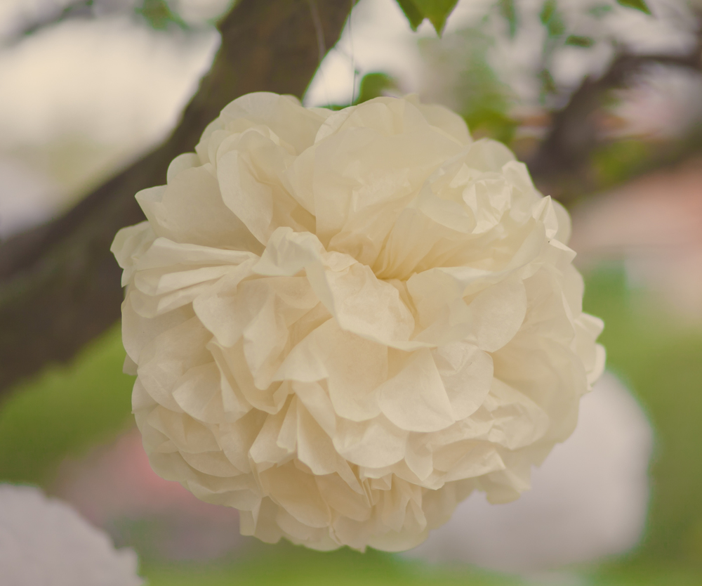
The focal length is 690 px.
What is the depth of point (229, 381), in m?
0.338
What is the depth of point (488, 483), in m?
0.405
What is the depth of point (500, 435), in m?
0.359
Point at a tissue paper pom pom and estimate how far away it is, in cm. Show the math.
Location: (351, 322)
Opposite edges: (119, 262), (597, 374)
Span in pixels = √((597 − 119)² + (374 − 262)²) = 491 px
Physical span ≈ 25.0 cm
Depth = focal length × physical span ÷ span in pixels = 690 × 25.0 ÷ 491 = 35.1 cm
